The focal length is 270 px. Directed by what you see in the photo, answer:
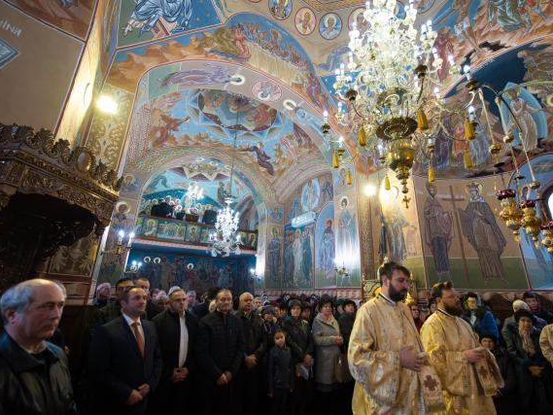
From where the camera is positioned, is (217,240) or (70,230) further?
(217,240)

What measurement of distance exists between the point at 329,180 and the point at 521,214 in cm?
947

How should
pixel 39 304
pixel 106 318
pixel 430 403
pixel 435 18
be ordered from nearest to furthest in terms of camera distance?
pixel 39 304
pixel 430 403
pixel 106 318
pixel 435 18

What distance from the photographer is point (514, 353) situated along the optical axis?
370 cm

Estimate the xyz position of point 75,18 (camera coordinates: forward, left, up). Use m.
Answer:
(3.99, 2.81, 2.64)

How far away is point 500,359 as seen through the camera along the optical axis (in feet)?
12.1

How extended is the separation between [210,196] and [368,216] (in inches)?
529

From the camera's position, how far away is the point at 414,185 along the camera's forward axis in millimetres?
9011

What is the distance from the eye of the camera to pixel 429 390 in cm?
210

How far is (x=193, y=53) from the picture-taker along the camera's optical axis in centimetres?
819

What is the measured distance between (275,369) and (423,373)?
2.08 m

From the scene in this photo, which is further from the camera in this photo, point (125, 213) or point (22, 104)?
point (125, 213)

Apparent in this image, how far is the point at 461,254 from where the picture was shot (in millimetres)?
8496

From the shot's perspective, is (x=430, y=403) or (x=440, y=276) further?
(x=440, y=276)

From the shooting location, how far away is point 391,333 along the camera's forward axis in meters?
2.33

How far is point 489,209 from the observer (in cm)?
852

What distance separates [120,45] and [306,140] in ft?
27.9

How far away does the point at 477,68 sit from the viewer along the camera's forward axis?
7577mm

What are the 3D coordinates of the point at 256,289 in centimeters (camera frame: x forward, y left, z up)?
(1565, 112, -465)

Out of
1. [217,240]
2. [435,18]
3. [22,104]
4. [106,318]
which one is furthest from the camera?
[217,240]

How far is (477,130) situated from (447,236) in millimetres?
3706

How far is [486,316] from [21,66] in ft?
24.1

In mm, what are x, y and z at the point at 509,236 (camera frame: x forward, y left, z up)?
(8217, -7351, -919)
